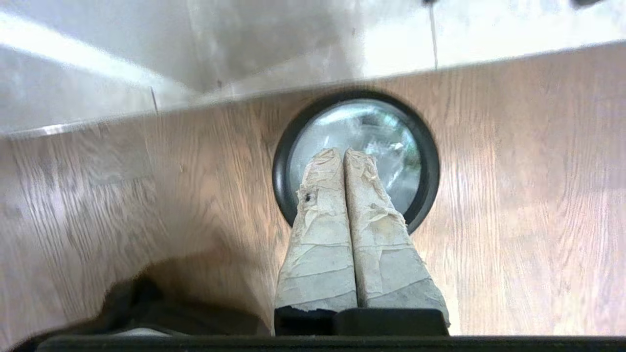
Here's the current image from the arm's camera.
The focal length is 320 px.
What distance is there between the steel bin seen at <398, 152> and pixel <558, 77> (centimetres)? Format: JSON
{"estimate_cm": 64.6}
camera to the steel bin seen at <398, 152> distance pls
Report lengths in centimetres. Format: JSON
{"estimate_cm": 40.0}
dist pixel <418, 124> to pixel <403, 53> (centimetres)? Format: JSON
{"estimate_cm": 37.7}
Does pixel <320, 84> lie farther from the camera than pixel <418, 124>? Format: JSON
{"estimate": true}
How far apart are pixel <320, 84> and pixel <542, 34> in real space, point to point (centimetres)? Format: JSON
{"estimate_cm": 55.4}
